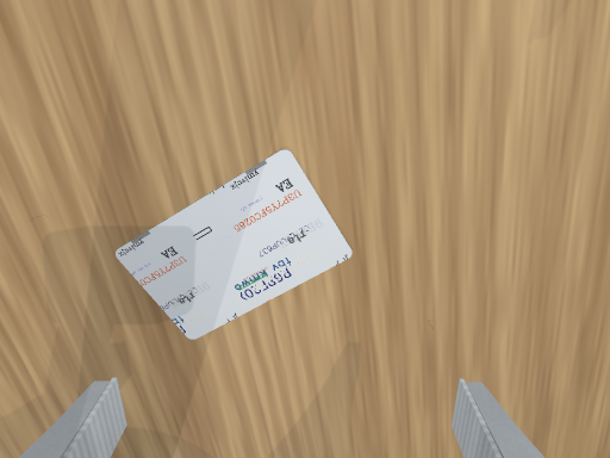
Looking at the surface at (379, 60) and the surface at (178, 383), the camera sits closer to the surface at (379, 60).
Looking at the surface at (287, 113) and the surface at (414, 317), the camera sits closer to the surface at (287, 113).
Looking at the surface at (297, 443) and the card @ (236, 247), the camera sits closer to the card @ (236, 247).
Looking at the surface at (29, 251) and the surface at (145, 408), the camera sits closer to the surface at (29, 251).
